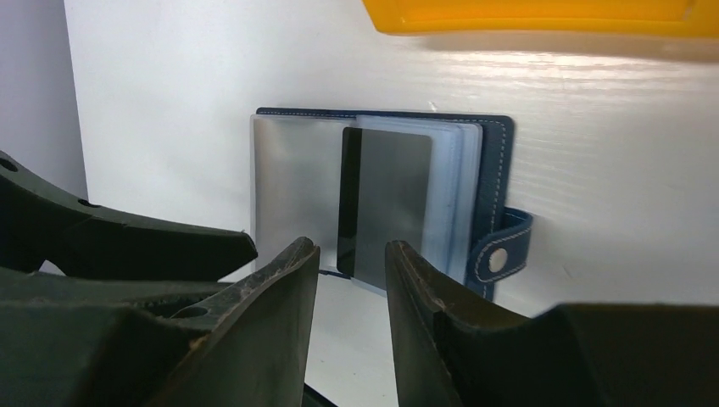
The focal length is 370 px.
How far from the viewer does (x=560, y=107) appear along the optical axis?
148mm

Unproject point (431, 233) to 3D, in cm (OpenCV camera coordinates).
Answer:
(3.7, 1.6, 18.2)

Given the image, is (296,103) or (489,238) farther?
(296,103)

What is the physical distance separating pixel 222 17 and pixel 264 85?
0.064 m

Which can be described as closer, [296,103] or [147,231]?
[147,231]

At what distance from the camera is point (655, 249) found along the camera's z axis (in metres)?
0.139

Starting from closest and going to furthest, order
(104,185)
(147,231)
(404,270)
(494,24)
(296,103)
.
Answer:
(404,270) → (494,24) → (147,231) → (296,103) → (104,185)

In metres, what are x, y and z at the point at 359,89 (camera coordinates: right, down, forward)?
(0.002, -0.062, 0.203)

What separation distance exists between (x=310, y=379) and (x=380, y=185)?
0.573 feet

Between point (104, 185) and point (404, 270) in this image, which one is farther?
point (104, 185)

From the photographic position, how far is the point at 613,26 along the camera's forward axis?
0.112 m

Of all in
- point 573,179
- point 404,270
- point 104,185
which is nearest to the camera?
point 404,270

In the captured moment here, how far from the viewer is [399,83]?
0.618 ft

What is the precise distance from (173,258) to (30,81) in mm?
445

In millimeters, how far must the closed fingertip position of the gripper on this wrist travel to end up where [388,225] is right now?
50

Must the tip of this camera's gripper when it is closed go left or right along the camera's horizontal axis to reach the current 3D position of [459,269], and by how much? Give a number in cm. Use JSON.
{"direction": "right", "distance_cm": 5.3}

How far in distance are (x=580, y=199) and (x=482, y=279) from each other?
0.055 metres

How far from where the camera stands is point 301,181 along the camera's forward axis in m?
0.233

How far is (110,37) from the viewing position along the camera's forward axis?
0.364 metres

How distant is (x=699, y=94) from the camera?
0.124m

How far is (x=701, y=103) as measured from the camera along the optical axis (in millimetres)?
124

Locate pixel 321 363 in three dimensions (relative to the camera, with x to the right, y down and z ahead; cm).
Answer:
(-2.5, 11.8, 26.7)

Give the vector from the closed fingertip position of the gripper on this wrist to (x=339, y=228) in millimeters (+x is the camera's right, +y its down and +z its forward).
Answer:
(-8, -3, 67)

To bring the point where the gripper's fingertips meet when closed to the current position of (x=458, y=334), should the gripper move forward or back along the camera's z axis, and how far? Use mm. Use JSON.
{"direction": "back", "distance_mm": 99}

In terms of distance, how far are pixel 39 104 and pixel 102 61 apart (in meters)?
0.153

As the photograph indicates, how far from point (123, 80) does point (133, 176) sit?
0.099 metres

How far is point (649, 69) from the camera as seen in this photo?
13.0cm
